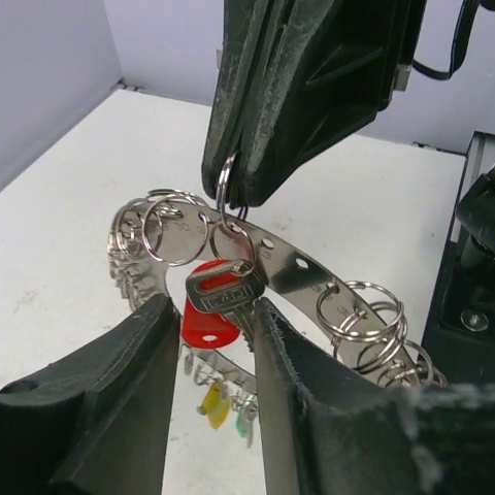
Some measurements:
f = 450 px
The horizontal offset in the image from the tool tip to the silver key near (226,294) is 0.5 centimetres to the right.
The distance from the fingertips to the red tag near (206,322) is 0.9 centimetres.
